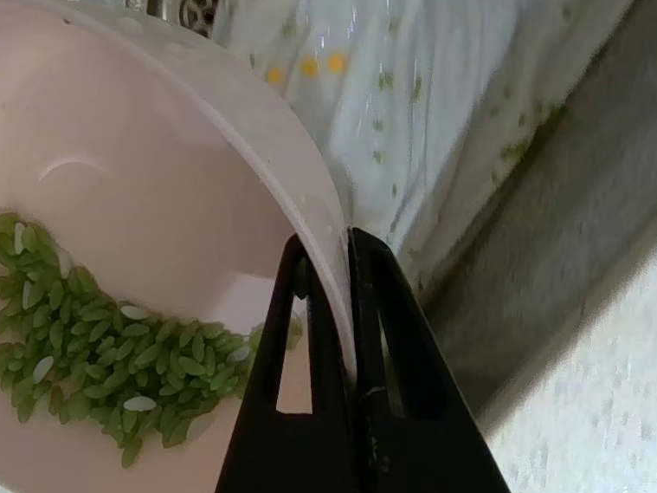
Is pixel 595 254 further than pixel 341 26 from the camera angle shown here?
No

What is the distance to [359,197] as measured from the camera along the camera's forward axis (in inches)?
16.80

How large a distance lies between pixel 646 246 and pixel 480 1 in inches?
8.64

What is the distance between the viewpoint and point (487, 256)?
1.373 feet

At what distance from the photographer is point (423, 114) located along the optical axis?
0.39 meters

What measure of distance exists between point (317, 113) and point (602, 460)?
0.929 feet

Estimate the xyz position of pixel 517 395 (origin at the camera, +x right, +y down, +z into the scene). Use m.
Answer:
(0.076, 0.060, 0.228)

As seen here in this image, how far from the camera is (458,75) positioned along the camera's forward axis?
1.230 ft

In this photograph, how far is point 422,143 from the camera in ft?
1.31

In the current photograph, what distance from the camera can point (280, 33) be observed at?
0.40 metres

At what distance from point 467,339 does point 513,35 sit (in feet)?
0.73

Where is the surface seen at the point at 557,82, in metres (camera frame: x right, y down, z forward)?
(0.140, -0.101, 0.358)

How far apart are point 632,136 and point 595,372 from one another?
0.10 m

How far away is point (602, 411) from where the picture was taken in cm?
22.0

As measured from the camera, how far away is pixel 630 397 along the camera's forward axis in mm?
214

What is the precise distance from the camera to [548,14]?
1.134 ft

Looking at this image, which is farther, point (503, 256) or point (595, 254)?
point (503, 256)

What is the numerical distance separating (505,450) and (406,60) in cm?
25.6

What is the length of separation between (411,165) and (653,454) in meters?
0.24

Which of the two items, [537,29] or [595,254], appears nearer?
[595,254]

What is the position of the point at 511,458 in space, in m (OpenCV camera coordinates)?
(0.077, 0.090, 0.237)
